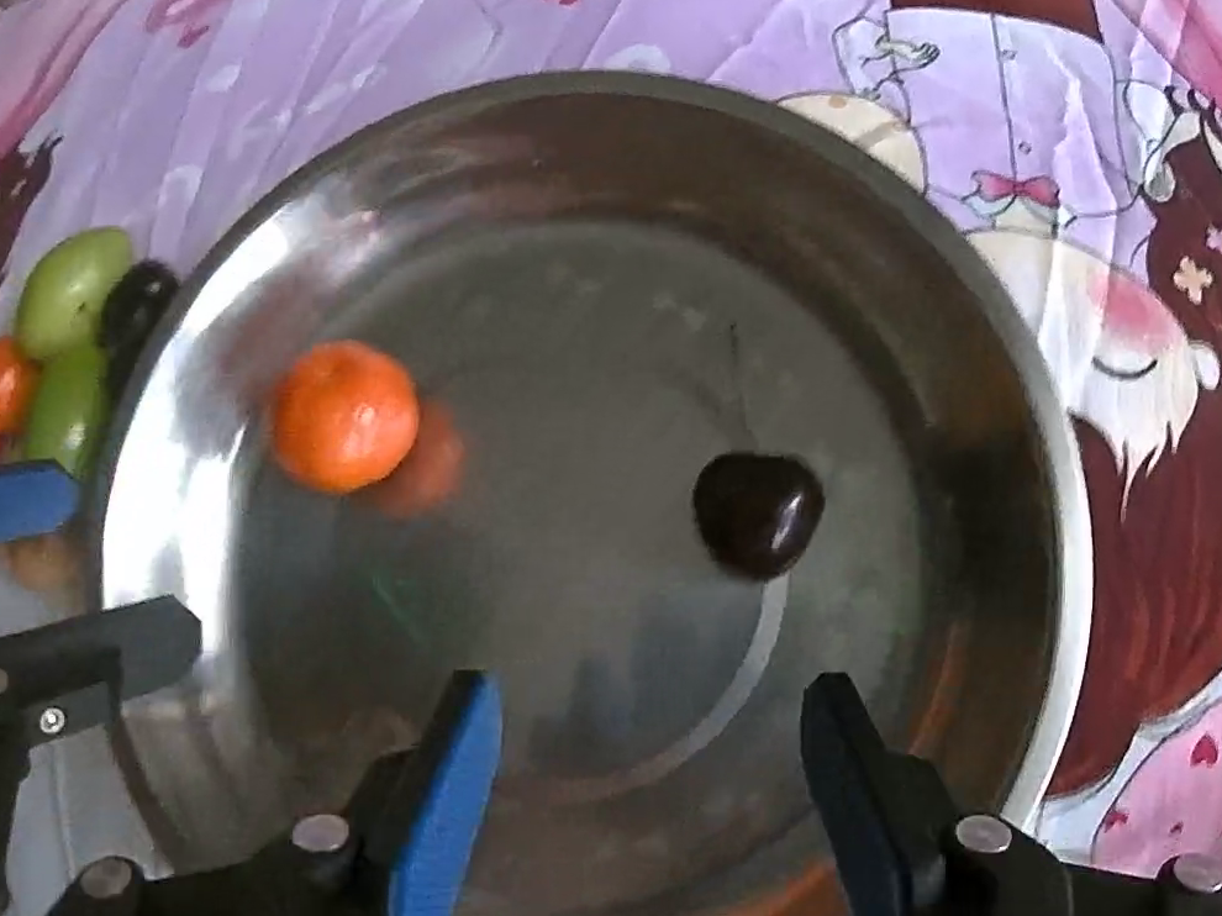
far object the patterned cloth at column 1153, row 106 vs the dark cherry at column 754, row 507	The patterned cloth
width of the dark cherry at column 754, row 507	1 in
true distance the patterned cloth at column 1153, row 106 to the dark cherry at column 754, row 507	8 in
